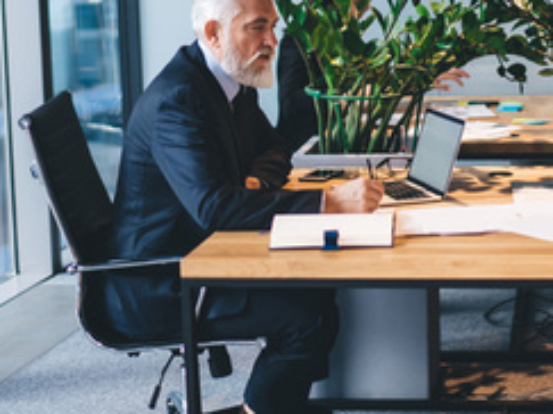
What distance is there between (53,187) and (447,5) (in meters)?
1.44

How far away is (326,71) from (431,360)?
0.96m

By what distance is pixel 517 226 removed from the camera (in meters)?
3.14

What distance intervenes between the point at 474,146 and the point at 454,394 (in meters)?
0.82

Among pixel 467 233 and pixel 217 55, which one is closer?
pixel 467 233

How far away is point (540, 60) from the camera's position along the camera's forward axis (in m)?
4.11

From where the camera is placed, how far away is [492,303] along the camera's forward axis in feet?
18.0

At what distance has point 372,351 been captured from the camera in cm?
421

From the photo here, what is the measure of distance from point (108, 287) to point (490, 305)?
2.23 metres

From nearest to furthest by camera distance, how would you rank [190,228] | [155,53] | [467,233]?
[467,233] < [190,228] < [155,53]

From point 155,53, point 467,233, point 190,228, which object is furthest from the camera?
point 155,53

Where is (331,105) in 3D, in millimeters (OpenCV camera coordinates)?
(172, -320, 4275)

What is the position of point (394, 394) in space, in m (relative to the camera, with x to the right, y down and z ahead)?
(0.37, 0.58, 4.23)

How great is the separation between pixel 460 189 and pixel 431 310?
663mm

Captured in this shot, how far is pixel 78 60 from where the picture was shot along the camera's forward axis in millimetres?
6291

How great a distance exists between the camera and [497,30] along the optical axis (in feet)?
13.5

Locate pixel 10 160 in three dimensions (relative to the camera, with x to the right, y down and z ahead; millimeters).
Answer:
(-1097, -201, 5835)

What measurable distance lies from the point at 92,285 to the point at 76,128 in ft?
1.77

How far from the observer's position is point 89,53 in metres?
6.38

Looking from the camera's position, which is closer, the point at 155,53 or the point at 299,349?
the point at 299,349

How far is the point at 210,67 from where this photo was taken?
3781mm

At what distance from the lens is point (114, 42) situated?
6.60 metres
